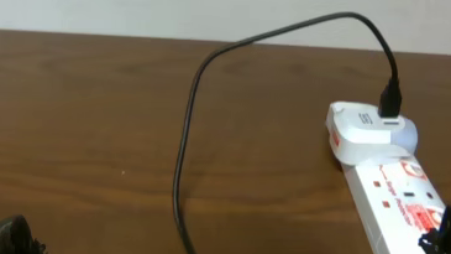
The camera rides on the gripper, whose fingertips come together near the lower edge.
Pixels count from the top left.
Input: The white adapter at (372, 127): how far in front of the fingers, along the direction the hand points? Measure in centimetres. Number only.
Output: 22.3
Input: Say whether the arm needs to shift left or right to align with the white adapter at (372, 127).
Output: right
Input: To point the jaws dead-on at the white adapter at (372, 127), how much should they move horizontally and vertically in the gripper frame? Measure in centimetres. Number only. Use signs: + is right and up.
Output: 12.0, -8.5
